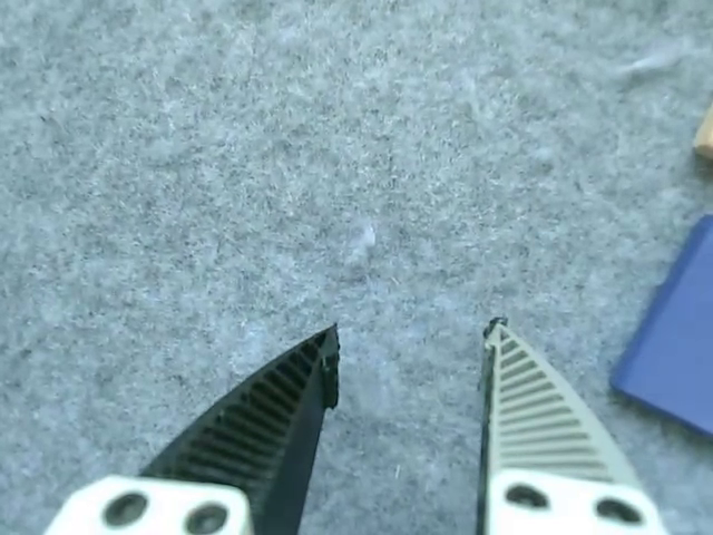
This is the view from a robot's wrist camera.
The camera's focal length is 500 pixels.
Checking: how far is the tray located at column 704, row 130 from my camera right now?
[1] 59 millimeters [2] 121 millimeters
2
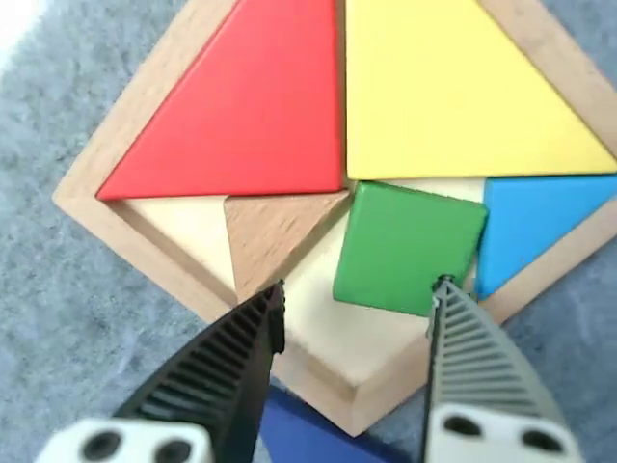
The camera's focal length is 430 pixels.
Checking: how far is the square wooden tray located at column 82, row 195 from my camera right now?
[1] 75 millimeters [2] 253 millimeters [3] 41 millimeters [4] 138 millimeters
4
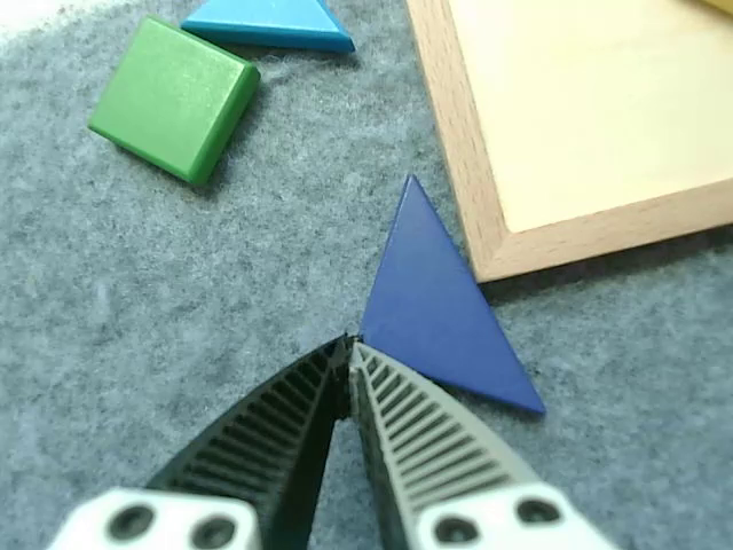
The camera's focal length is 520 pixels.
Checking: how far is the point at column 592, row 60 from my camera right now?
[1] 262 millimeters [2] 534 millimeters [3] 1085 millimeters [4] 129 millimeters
4
